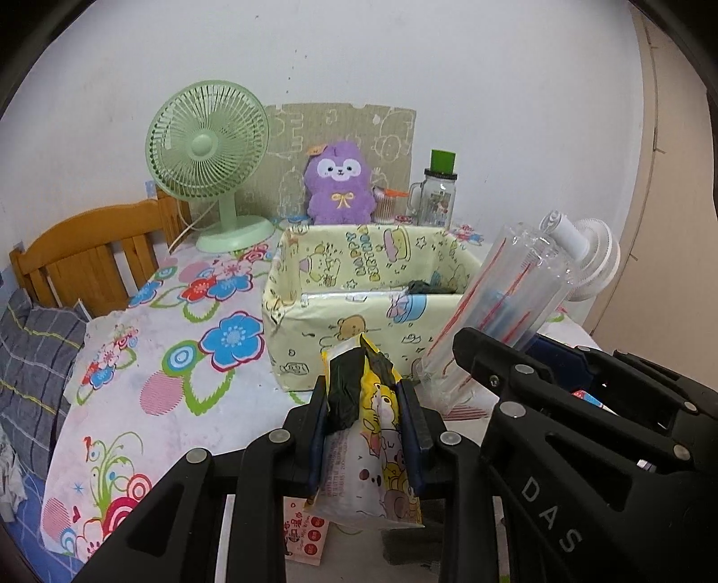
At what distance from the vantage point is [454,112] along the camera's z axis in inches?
20.76

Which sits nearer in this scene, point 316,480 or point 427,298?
point 316,480

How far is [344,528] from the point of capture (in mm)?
145

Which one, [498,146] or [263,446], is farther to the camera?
[498,146]

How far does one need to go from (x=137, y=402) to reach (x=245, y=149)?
1.267 feet

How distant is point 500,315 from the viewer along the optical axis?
104mm

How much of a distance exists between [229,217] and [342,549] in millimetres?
563

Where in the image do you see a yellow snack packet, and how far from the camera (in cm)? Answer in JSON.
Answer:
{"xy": [373, 431], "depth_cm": 8.1}

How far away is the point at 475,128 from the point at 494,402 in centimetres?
67.6

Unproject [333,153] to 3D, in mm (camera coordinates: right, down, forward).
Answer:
(-62, -347, 526)

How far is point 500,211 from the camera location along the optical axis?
0.714 metres

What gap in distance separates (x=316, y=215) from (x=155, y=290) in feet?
1.101

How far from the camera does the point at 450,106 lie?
0.518 m

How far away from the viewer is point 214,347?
0.900 ft

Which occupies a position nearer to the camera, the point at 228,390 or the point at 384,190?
the point at 228,390

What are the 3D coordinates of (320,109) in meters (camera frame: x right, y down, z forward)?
(-0.092, -0.459, 0.491)

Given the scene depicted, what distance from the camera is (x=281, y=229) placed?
1.858ft

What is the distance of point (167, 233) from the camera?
21.27 inches
